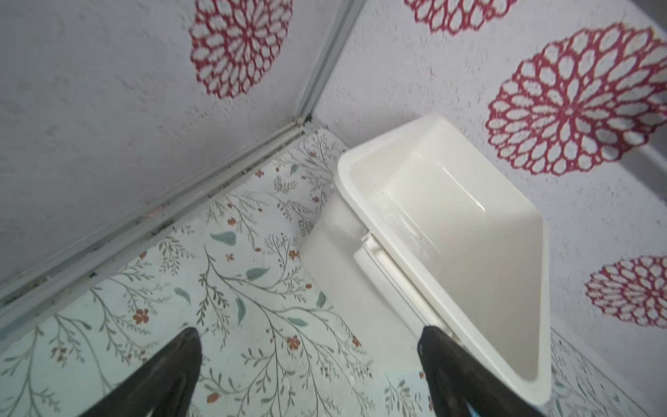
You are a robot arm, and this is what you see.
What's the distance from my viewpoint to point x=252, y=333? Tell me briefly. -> The camera sees point x=252, y=333 at a depth of 266 mm.
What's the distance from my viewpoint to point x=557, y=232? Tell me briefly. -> The camera sees point x=557, y=232 at a depth of 462 mm.
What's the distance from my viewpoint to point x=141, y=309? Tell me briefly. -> The camera sees point x=141, y=309 at a depth of 236 mm.
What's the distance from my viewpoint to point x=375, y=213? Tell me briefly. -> The camera sees point x=375, y=213 at a depth of 201 mm.
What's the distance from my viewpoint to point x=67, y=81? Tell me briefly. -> The camera sees point x=67, y=81 at a depth of 177 mm.
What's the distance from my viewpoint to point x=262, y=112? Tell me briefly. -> The camera sees point x=262, y=112 at a depth of 448 mm.
